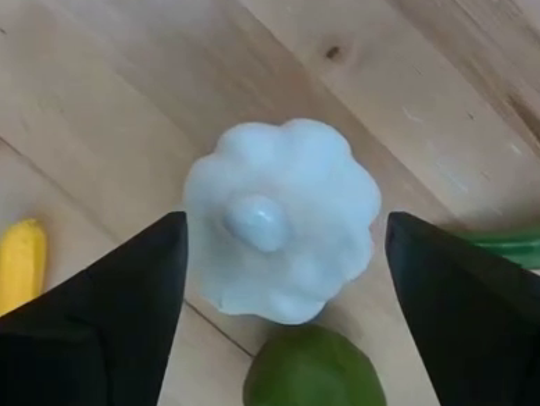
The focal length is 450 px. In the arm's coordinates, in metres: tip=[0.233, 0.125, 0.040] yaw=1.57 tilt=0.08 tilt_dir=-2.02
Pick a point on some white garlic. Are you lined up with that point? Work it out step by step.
White garlic: pixel (282, 220)
Where the gripper would land: (298, 235)
Offset right in the picture ≈ -0.004 m
Offset up in the picture ≈ 0.005 m
Picture right, in the arm's axes = (cos(yaw), sin(yaw)) = (cos(1.57), sin(1.57)) = (0.001, 1.000)
Picture up, in the arm's axes = (-sin(yaw), cos(yaw)) = (-1.000, 0.001)
Move = offset right * picture right + offset up * picture up = -0.004 * (0.001, 1.000) + 0.005 * (-1.000, 0.001) = (-0.005, -0.004) m
Goal = tip + move = (0.233, 0.125) + (-0.005, -0.004) = (0.228, 0.121) m
Distance to move = sqrt((-0.005)^2 + (-0.004)^2) = 0.006 m
Lined up (within 0.02 m)? 0.006 < 0.02, so yes
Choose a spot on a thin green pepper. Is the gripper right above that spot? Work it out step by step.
Thin green pepper: pixel (535, 244)
Where the gripper would land: (298, 235)
Offset right in the picture ≈ 0.081 m
Offset up in the picture ≈ -0.022 m
Picture right, in the arm's axes = (cos(yaw), sin(yaw)) = (cos(1.57), sin(1.57)) = (0.001, 1.000)
Picture up, in the arm's axes = (-sin(yaw), cos(yaw)) = (-1.000, 0.001)
Move = offset right * picture right + offset up * picture up = 0.081 * (0.001, 1.000) + (-0.022) * (-1.000, 0.001) = (0.022, 0.081) m
Goal = tip + move = (0.233, 0.125) + (0.022, 0.081) = (0.255, 0.206) m
Distance to move = sqrt(0.022^2 + 0.081^2) = 0.084 m
Lined up (within 0.02 m)? 0.084 >= 0.02, so no
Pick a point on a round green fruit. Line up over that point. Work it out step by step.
Round green fruit: pixel (314, 371)
Where the gripper would land: (298, 235)
Offset right in the picture ≈ 0.007 m
Offset up in the picture ≈ -0.059 m
Picture right, in the arm's axes = (cos(yaw), sin(yaw)) = (cos(1.57), sin(1.57)) = (0.001, 1.000)
Picture up, in the arm's axes = (-sin(yaw), cos(yaw)) = (-1.000, 0.001)
Move = offset right * picture right + offset up * picture up = 0.007 * (0.001, 1.000) + (-0.059) * (-1.000, 0.001) = (0.059, 0.007) m
Goal = tip + move = (0.233, 0.125) + (0.059, 0.007) = (0.292, 0.132) m
Distance to move = sqrt(0.059^2 + 0.007^2) = 0.059 m
Lined up before the move (within 0.02 m)? 0.059 >= 0.02, so no
